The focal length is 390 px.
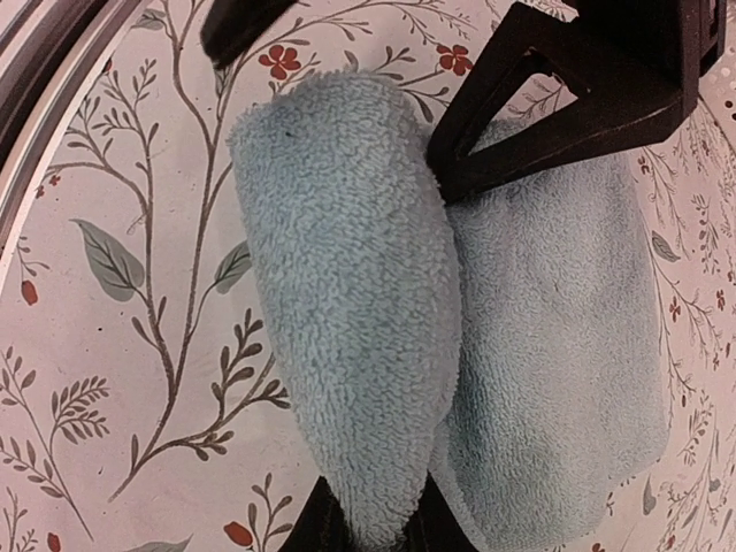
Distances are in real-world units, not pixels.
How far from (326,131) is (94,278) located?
0.09 meters

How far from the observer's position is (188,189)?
0.376ft

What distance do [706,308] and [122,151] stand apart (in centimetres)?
32.6

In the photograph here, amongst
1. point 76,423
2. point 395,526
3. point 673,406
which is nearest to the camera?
point 395,526

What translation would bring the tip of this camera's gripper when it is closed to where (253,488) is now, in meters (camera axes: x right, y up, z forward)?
(-0.038, -0.015, 0.014)

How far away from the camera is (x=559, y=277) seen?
0.14 metres

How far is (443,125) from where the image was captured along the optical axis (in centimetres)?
11.8

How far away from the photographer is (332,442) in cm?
6.4

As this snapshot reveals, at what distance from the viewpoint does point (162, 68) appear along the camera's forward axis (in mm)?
116

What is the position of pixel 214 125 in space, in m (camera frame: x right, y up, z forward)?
(-0.053, 0.050, 0.120)

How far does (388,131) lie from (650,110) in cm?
7.4

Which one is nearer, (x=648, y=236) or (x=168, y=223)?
(x=168, y=223)

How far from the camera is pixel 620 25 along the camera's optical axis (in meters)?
0.07

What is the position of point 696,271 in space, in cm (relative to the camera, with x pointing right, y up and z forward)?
(21.3, 0.1, 19.4)

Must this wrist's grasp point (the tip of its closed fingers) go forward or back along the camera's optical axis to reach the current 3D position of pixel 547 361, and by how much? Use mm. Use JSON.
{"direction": "forward", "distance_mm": 35}

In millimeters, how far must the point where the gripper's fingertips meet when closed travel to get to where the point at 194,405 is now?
57

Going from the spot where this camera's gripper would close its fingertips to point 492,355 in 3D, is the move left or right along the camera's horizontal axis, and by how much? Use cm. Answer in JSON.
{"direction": "right", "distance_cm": 3.8}

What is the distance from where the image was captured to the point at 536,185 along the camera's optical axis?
0.458ft

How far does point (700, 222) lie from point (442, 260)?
0.26m

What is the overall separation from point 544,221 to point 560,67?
0.195 feet

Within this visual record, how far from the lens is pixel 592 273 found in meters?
0.15

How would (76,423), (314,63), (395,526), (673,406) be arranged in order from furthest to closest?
(673,406) → (314,63) → (76,423) → (395,526)

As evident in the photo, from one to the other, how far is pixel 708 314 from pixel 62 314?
341 mm

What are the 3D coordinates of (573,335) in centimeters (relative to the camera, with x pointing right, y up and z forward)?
(8.0, -2.4, 13.8)

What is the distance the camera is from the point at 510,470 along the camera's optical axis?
0.373 ft

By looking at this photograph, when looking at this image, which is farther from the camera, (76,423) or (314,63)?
(314,63)

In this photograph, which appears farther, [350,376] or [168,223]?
[168,223]
